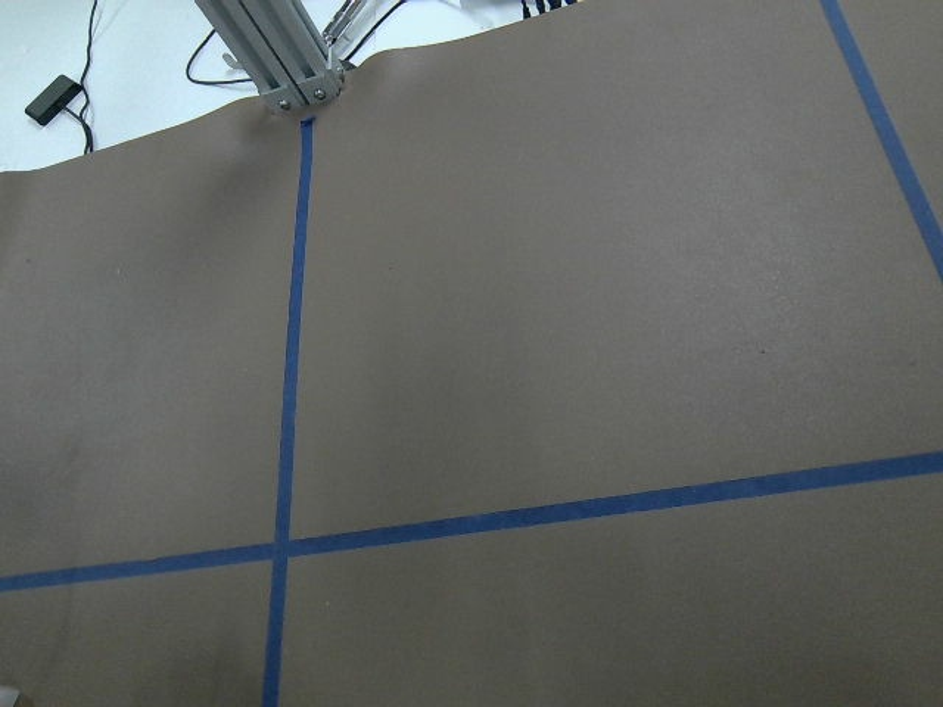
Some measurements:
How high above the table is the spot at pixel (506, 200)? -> 0 millimeters
